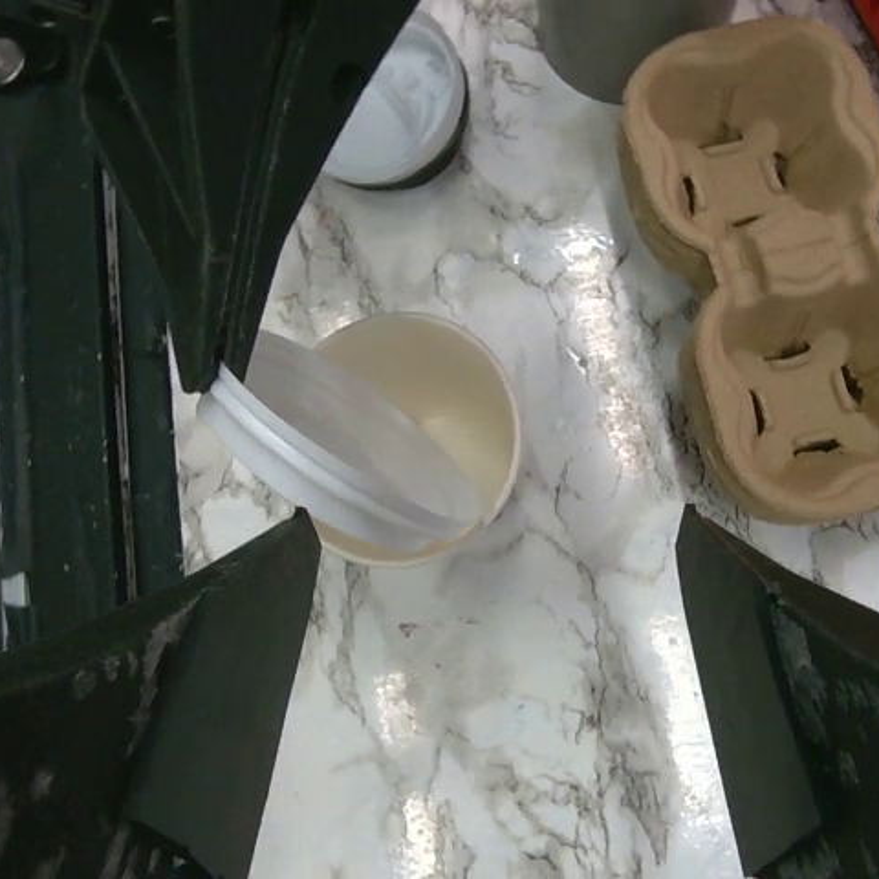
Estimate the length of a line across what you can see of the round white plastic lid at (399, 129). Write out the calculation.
Physical size: about 8.1 cm
Edges: (367, 186), (449, 43)
Apparent size = sqrt((449 - 367)^2 + (186 - 43)^2) = 165 px
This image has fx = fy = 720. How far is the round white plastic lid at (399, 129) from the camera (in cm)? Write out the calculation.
Distance = focal length * physical size / apparent size = 720 * 8.1 / 165 = 35.3 cm
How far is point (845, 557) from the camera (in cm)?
33.4
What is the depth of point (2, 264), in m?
0.394
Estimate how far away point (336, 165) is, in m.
0.368
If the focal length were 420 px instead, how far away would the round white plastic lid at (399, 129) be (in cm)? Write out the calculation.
Distance = focal length * physical size / apparent size = 420 * 8.1 / 165 = 20.6 cm
